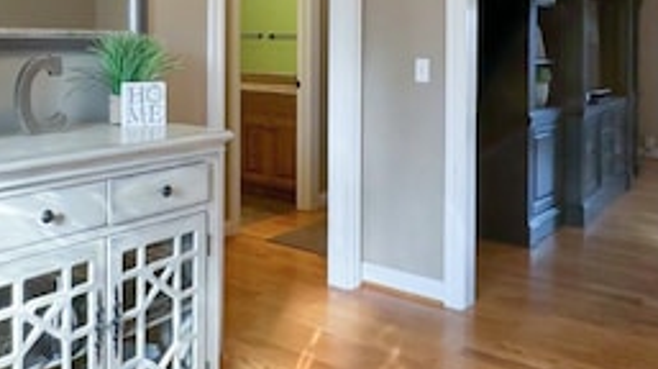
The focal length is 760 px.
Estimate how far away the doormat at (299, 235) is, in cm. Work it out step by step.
Edges: (272, 238), (326, 237)
Actual size ≈ 35.0 cm
Size in the image = √((326 - 272)² + (238 - 237)²) = 54 px
Depth = focal length · actual size / size in the image = 760 · 35.0 / 54 = 492.6 cm
